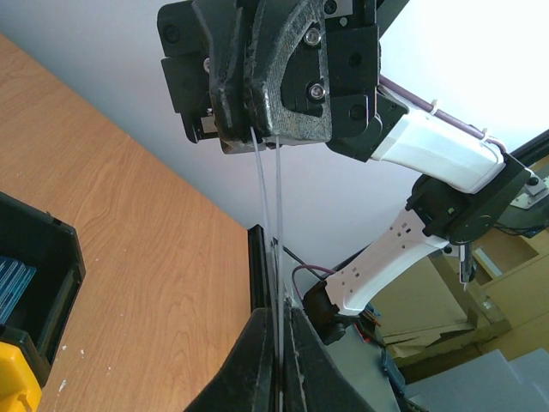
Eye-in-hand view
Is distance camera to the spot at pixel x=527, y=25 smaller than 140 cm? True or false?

true

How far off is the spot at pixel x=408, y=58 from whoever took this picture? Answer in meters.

I'd estimate 0.641 m.

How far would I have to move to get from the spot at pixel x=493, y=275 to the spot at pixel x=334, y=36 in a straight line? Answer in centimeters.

It's about 390.6 cm.

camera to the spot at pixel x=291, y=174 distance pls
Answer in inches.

Roughly 30.8 in.

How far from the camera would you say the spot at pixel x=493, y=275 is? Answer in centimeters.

Somewhere near 330.9 cm.

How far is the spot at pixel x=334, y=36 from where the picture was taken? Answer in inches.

The depth is 6.3 in.

